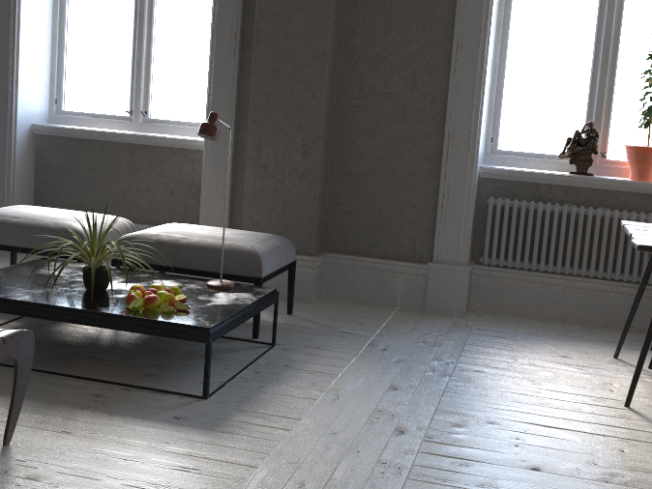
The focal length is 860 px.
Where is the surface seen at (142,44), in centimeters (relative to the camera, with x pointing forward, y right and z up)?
(589, -126, 137)

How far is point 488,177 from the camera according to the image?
206 inches

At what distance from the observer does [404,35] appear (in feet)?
16.6

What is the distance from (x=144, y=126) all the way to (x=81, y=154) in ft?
1.54

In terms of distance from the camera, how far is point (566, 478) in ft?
9.67

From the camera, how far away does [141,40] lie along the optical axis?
19.3 feet

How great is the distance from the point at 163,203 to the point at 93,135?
661 millimetres

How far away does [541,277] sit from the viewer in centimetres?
520

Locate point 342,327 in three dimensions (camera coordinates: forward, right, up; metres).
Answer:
(4.73, 0.09, -0.45)

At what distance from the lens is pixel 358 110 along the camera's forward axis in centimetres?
518

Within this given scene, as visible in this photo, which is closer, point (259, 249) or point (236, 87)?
point (259, 249)

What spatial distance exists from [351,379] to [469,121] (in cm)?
189

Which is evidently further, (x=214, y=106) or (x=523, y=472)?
(x=214, y=106)

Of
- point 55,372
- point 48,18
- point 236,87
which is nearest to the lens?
point 55,372

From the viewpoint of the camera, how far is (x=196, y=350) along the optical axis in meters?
4.12

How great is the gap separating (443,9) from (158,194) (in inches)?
89.9

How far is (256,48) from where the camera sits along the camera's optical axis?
16.7ft

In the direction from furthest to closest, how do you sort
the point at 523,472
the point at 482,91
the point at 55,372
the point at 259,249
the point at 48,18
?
the point at 48,18
the point at 482,91
the point at 259,249
the point at 55,372
the point at 523,472

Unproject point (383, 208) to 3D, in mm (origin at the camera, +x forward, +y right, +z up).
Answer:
(5225, 353, 223)

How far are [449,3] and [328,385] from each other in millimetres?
2460

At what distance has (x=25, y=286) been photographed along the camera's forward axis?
3.90 metres

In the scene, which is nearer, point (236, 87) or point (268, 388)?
point (268, 388)

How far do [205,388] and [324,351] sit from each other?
2.99 feet
